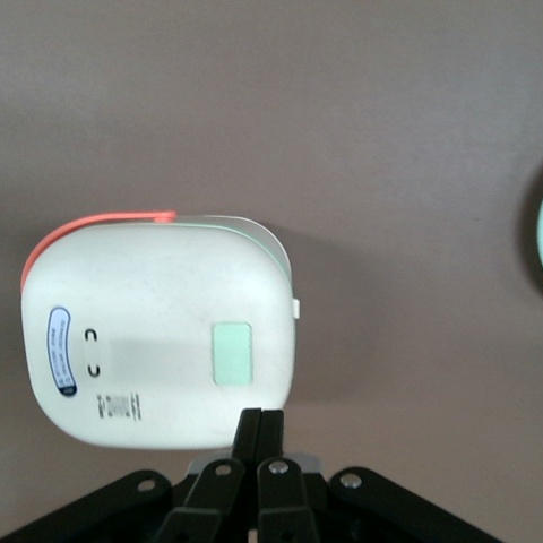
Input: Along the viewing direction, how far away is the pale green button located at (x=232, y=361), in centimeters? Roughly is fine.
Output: 29 centimeters.
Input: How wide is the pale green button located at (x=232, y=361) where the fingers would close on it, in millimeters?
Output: 24 millimeters.
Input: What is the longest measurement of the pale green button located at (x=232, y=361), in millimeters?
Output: 43 millimeters.
